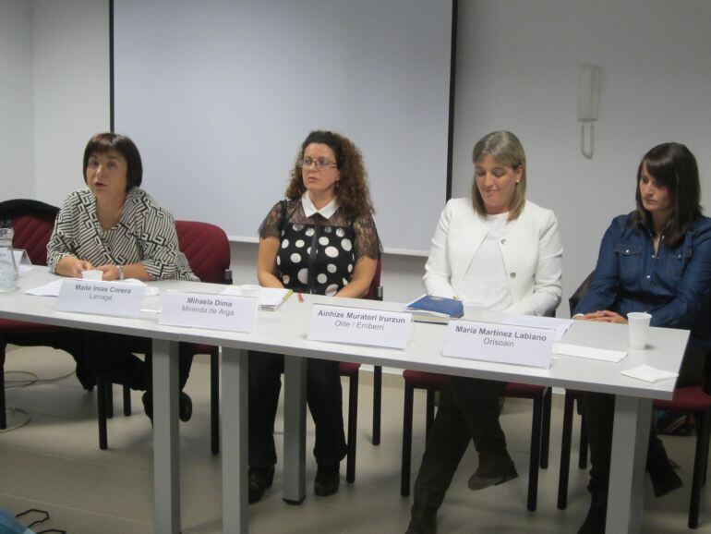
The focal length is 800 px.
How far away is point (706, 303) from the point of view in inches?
102

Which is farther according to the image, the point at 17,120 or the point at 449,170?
the point at 17,120

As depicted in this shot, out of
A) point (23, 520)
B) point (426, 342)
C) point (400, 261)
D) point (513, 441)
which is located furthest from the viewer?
point (400, 261)

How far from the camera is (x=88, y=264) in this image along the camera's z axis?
2.76 meters

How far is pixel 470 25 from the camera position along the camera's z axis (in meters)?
3.55

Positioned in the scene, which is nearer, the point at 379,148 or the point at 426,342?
the point at 426,342

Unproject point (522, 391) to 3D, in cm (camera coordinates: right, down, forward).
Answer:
(52, 39, 249)

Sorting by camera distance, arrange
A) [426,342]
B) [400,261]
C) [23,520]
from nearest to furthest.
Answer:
[426,342], [23,520], [400,261]

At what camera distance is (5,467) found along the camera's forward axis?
2859 millimetres

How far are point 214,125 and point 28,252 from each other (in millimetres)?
1103

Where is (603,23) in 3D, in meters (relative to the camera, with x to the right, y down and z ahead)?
(1.05, -1.03, 3.37)

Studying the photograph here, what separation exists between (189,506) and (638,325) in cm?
152

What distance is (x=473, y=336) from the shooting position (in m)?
1.93

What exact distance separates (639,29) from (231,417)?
236 centimetres

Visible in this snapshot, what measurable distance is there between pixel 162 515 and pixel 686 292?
1771 millimetres

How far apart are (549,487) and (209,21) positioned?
8.78 ft

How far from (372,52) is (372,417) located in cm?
164

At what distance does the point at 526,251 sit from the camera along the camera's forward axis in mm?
2727

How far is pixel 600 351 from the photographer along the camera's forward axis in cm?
197

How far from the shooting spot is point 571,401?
2637 mm

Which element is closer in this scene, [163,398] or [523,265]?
[163,398]

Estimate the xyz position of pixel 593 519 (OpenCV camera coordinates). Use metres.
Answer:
(0.70, 0.74, 2.35)

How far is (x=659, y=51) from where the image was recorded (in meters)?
3.32
